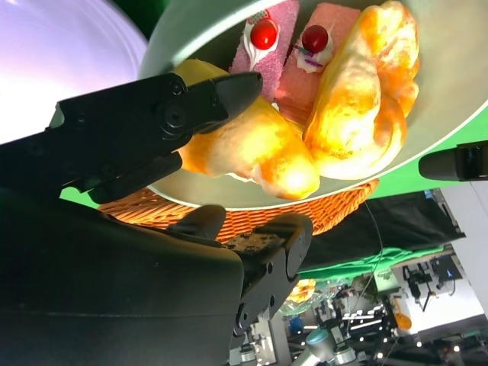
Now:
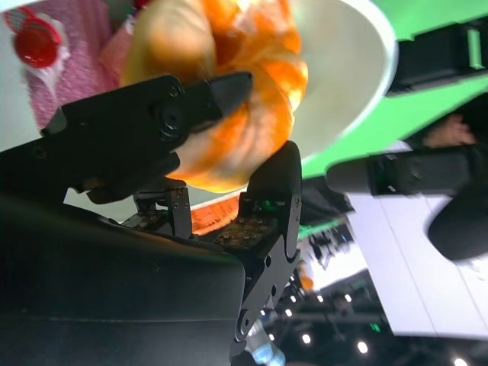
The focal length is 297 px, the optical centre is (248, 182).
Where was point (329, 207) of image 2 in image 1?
[434, 231]
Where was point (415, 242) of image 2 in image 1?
out of view
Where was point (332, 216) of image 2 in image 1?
[437, 241]
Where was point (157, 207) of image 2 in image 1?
hidden
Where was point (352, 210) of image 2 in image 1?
[462, 236]
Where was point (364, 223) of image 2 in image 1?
[476, 258]
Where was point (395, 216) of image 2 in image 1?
out of view
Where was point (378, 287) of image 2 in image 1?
out of view
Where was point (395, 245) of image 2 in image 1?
out of view
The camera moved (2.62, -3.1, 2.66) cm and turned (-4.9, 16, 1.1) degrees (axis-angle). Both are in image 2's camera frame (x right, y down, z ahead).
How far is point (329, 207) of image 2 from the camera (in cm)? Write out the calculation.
Match in image 1: (434, 231)
Lens distortion: small
With the camera's turn undone = (434, 231) rotated by (4.9, -16, -1.1) degrees = (333, 198)
Disparity in y = 198 − 207 = -9 px, too small to triangulate
Estimated depth ≈ 111.2 cm
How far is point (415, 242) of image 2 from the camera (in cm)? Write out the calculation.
Match in image 1: out of view, so can't triangulate
Estimated depth ≈ 219.9 cm
